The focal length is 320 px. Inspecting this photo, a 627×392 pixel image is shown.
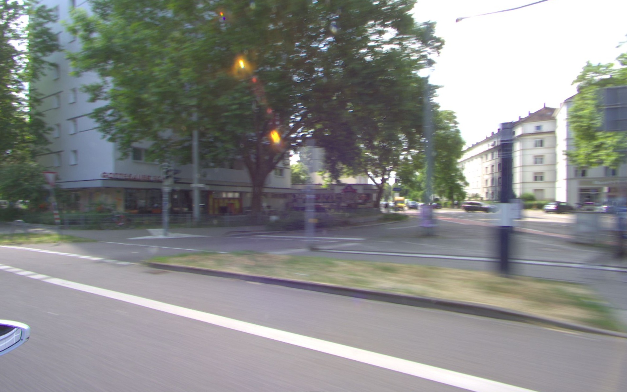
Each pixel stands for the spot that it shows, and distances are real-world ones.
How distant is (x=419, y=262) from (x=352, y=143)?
53.6ft

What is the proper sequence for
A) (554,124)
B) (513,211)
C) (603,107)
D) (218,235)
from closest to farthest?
(513,211) < (603,107) < (218,235) < (554,124)

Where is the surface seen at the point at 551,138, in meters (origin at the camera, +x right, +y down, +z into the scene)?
(42.97, -11.16, 58.07)

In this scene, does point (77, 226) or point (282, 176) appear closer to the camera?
point (77, 226)

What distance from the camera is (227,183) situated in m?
37.7

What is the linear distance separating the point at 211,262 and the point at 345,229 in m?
13.5

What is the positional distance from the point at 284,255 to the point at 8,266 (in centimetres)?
698

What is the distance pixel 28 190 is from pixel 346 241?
70.5ft

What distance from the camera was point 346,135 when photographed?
23200 mm

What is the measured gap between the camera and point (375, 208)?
4622 cm

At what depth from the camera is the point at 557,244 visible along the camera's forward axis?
10.4 meters

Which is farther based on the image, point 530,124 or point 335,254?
point 530,124

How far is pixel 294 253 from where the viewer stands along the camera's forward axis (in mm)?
9930

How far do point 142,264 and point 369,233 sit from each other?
11.6 meters

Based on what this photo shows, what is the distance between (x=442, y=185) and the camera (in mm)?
76897

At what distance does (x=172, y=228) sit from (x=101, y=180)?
9219mm

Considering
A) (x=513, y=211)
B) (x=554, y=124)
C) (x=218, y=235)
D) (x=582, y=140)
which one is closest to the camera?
(x=513, y=211)

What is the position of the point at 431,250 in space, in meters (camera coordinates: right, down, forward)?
(3.53, 1.40, 9.60)

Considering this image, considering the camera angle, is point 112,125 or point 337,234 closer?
point 337,234

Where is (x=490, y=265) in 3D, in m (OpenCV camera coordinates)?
(4.10, 1.41, 7.43)

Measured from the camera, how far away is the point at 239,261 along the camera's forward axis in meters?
8.13

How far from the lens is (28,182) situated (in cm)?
2101

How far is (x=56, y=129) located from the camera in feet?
96.8
